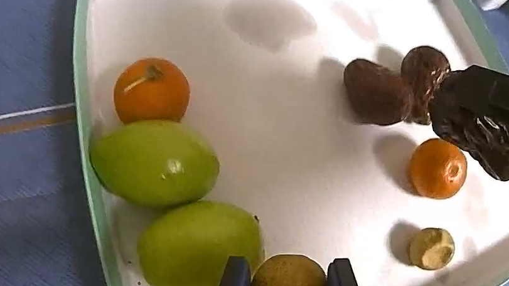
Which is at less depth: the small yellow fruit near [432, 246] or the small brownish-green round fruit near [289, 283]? small brownish-green round fruit
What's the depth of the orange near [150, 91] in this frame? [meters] 0.156
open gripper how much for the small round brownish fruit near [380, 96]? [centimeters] 3.9
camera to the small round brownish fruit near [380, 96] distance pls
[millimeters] 205
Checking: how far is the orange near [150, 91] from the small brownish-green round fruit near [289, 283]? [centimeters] 9.9
